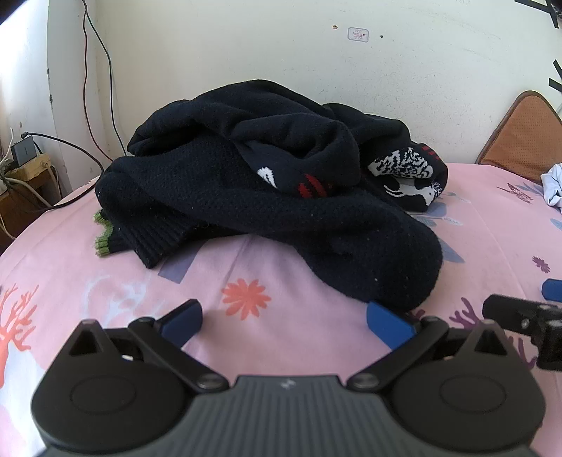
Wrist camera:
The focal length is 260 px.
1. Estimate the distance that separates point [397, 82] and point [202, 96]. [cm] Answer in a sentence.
The straight-line distance between point [397, 82] and point [202, 96] is 35.9 cm.
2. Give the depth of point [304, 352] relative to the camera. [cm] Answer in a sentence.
The range from the camera to point [304, 352] is 12.8 cm.
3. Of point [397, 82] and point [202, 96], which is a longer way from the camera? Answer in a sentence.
Between point [397, 82] and point [202, 96], the object deeper in the scene is point [397, 82].
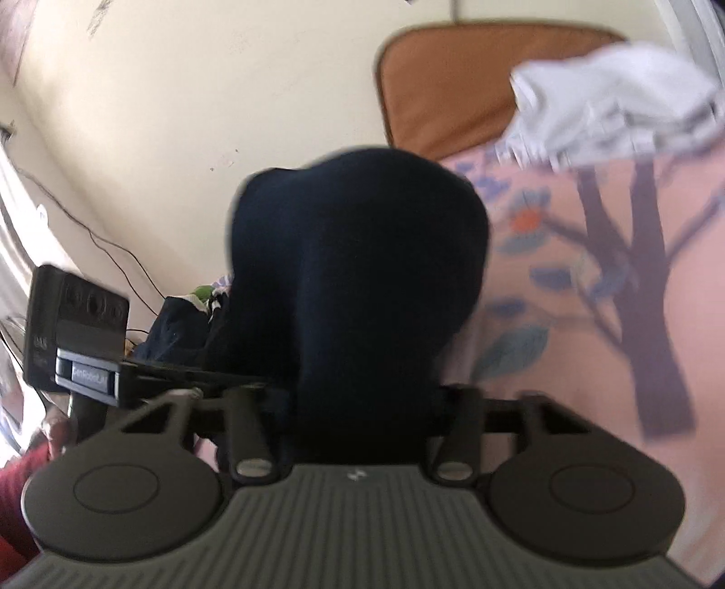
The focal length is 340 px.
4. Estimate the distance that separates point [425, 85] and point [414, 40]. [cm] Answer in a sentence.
The straight-line distance between point [425, 85] and point [414, 40] is 6.8 cm.
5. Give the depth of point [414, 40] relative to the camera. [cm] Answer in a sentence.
The range from the camera to point [414, 40] is 32.8 cm.
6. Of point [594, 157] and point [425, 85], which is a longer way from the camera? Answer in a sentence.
Between point [594, 157] and point [425, 85], the object deeper in the scene is point [425, 85].
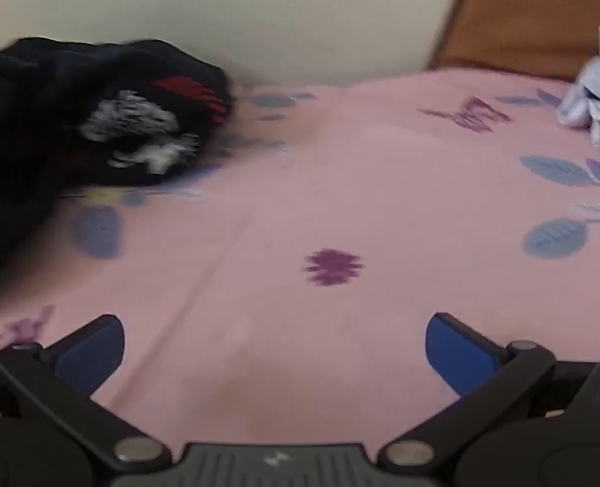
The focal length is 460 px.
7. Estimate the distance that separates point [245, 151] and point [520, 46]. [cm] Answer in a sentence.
The straight-line distance between point [245, 151] and point [520, 46] is 26.7 cm.
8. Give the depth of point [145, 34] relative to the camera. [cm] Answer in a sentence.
The range from the camera to point [145, 34] is 36.6 cm.
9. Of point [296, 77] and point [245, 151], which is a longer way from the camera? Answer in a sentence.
Between point [296, 77] and point [245, 151], the object deeper in the scene is point [296, 77].
